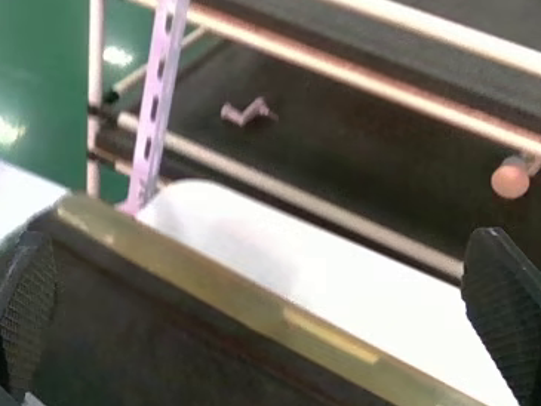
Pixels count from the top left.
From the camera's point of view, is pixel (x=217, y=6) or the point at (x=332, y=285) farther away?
Pixel (x=217, y=6)

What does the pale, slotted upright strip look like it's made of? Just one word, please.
Metal

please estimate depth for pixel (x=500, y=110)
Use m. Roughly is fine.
1.00 meters

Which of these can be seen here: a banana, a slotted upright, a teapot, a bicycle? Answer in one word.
Upright

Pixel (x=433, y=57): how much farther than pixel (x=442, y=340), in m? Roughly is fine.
0.41 meters

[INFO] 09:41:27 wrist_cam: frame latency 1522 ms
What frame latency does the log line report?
The log reports a frame latency of 1522 ms.

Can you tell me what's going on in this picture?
A gripper's dark, textured fingers reach in beside a white surface and a frame of pale tubes and a slotted upright, with dark panels and a shiny green floor behind.

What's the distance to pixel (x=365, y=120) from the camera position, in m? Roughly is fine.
1.67 meters

